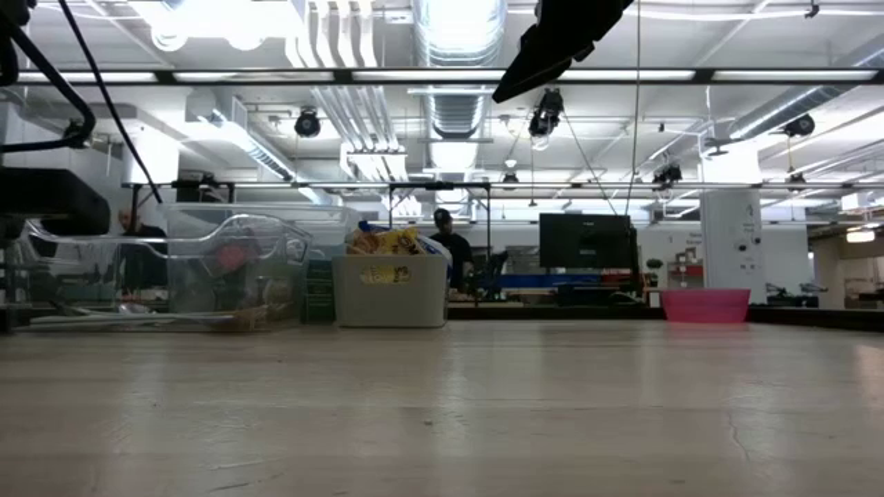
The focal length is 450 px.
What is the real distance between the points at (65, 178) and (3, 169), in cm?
3.2
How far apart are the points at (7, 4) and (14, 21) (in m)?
0.023
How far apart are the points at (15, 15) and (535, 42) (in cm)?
35.0
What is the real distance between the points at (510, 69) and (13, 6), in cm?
33.2
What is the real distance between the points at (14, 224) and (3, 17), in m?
0.152
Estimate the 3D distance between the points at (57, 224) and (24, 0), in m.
0.132
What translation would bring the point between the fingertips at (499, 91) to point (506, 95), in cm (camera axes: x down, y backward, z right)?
-0.9, -3.8, 1.2
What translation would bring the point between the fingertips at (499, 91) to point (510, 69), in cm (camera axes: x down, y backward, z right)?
-0.4, 4.6, 0.4
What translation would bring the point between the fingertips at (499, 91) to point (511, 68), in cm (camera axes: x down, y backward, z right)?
-0.5, 4.7, 0.5
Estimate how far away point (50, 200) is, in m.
0.247
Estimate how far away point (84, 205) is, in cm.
26.8
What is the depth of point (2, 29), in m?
0.242
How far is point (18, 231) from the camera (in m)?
0.320
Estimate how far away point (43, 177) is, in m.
0.249
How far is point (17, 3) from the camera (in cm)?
23.0
